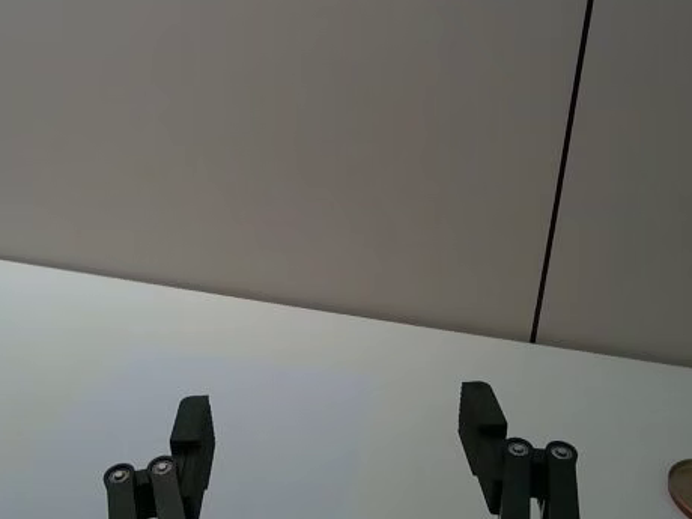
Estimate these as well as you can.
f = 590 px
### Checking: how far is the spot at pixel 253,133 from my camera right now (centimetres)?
About 52.4 centimetres.

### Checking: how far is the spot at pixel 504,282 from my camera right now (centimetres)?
About 52.6 centimetres.

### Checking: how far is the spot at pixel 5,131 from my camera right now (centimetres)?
About 58.3 centimetres.

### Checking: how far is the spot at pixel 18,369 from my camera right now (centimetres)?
About 46.0 centimetres.

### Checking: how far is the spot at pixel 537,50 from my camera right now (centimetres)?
About 44.4 centimetres.

